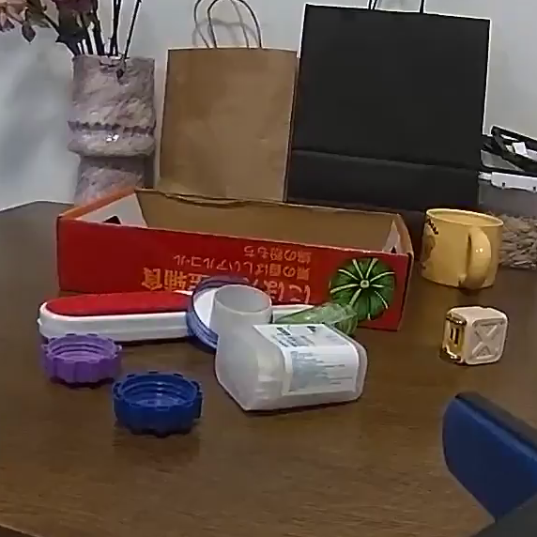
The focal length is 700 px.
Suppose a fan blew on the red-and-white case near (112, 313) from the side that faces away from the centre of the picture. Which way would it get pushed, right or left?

right

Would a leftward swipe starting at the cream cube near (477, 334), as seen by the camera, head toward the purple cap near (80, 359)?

yes

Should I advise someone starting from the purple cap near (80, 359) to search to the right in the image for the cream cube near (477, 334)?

yes

